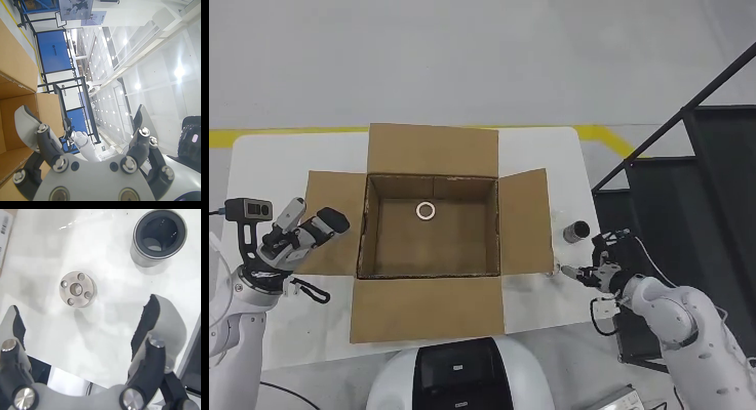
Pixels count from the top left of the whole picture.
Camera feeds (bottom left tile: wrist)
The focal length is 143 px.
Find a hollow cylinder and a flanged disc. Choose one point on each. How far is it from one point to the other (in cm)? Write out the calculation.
Hollow cylinder: pixel (158, 237), depth ≈ 18.1 cm
Flanged disc: pixel (78, 289), depth ≈ 23.3 cm
Difference across the image ≈ 12.6 cm
Depth difference = 23.3 − 18.1 = 5.2 cm
Straight-line distance = √(difference across the image² + depth difference²) = √(12.6² + 5.2²) = 13.6 cm
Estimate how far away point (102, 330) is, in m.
0.240
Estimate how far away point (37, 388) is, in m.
0.062
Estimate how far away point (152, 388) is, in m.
0.064
